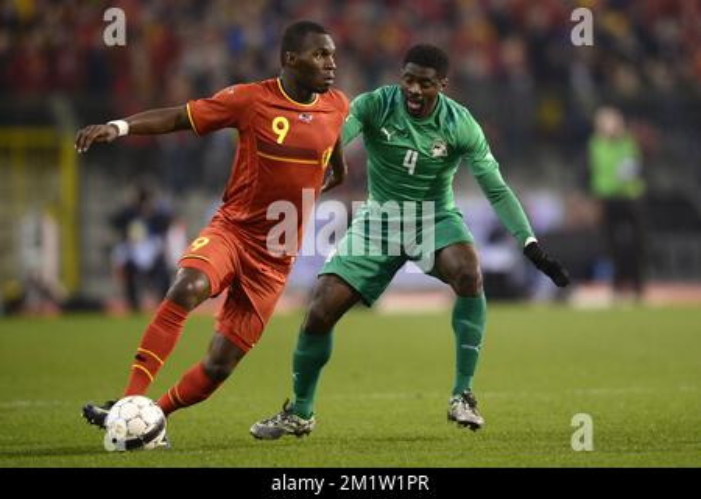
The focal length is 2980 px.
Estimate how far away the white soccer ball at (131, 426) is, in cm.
1445.3
